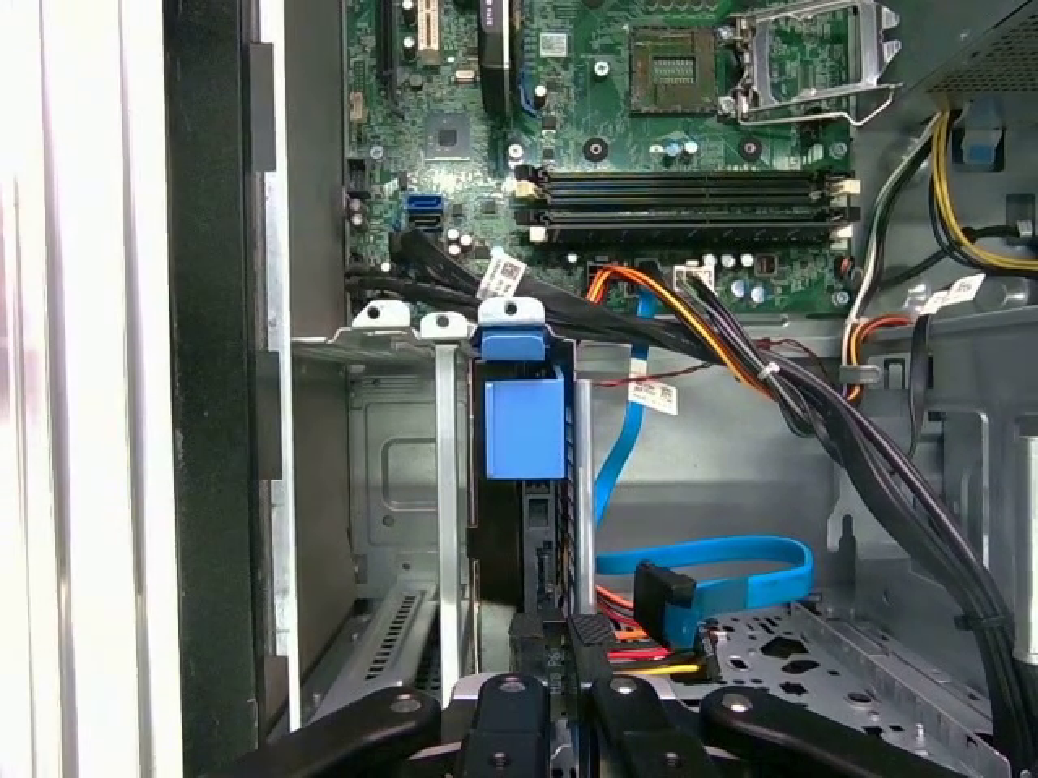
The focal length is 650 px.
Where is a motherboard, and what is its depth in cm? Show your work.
Location: (553, 133)
Opposite edges: (349, 152), (850, 159)
Size in the image = √((850 − 349)² + (159 − 152)²) = 501 px
Physical size ≈ 24.3 cm
Depth = focal length × physical size / size in the image = 650 × 24.3 / 501 = 31.5 cm
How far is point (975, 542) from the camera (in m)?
0.230
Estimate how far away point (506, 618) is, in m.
0.177
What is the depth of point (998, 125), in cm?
31.9
